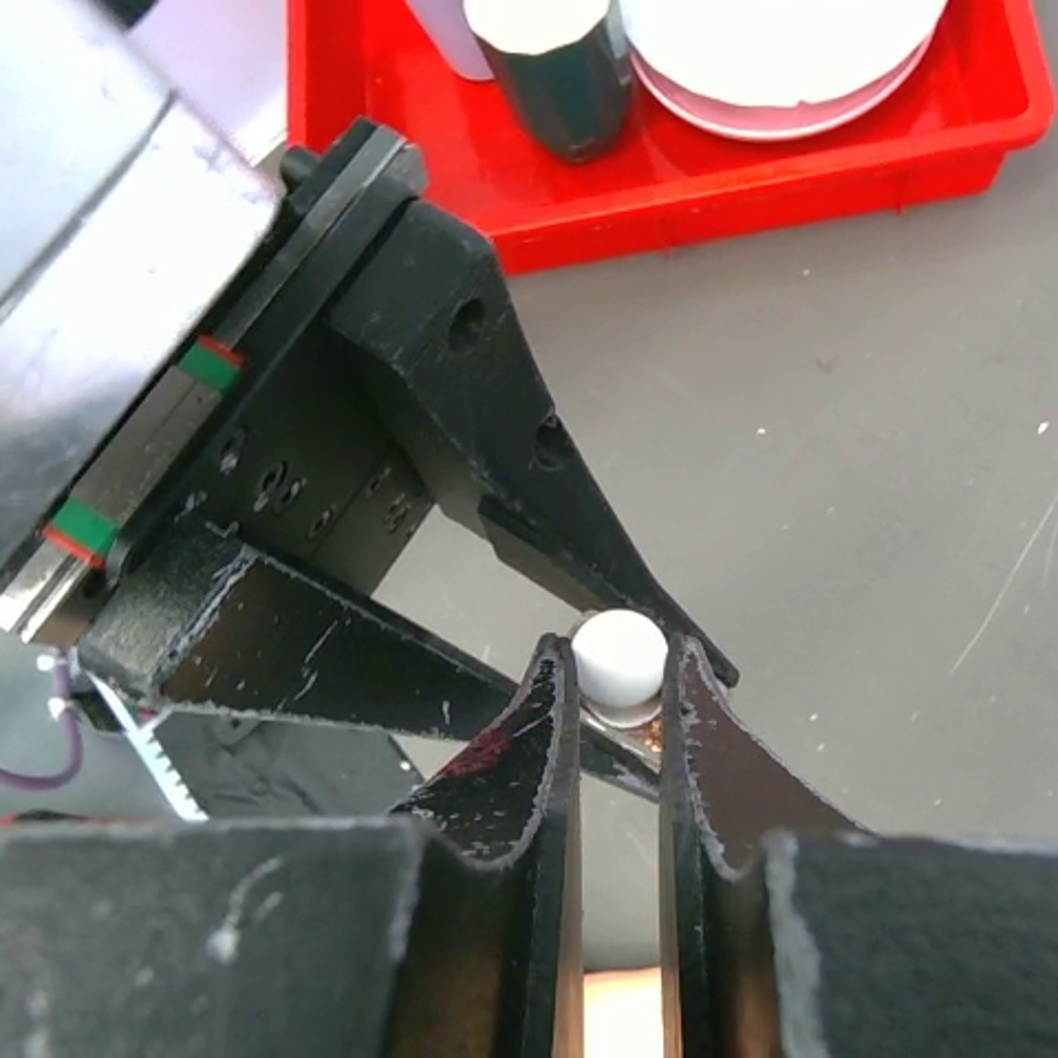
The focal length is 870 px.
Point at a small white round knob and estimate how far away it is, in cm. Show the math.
Location: (620, 649)
Edges: (620, 611), (620, 726)
Span in the image = 726 - 611 = 115 px
Physical span ≈ 1.7 cm
Depth = focal length * physical span / span in the image = 870 * 1.7 / 115 = 12.9 cm
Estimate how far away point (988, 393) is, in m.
0.50
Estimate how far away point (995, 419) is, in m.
0.50
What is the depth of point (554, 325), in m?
0.55
